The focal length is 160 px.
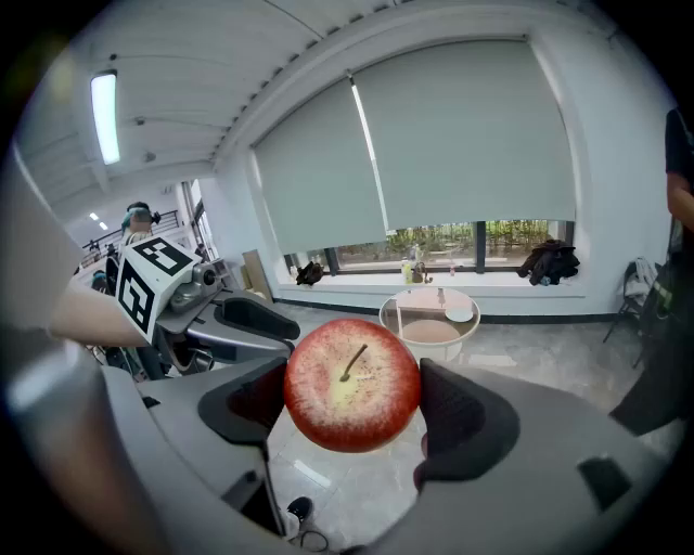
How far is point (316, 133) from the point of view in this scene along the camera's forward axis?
59.79 inches

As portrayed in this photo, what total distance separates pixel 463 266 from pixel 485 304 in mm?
455

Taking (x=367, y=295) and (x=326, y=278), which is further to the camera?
(x=326, y=278)

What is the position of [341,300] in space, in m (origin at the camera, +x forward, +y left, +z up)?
(2.118, 0.102, -0.292)

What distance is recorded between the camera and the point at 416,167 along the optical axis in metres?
1.259

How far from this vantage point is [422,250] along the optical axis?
1758 mm

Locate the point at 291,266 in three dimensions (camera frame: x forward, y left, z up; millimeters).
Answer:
(2825, 1027, 219)

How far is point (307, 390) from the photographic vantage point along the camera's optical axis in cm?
6.6

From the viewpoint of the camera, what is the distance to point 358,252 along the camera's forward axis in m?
2.176

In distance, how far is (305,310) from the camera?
97.83 inches

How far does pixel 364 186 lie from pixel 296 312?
6.560ft

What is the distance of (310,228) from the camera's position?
2.133m

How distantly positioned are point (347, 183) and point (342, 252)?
934 millimetres

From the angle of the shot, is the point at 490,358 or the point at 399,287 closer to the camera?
the point at 490,358

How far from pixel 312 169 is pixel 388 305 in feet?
5.804

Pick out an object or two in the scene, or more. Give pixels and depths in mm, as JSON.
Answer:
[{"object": "apple", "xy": [352, 385], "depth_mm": 66}]

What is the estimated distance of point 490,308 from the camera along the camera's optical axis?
1.231m

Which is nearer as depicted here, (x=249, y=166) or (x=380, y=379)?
(x=380, y=379)
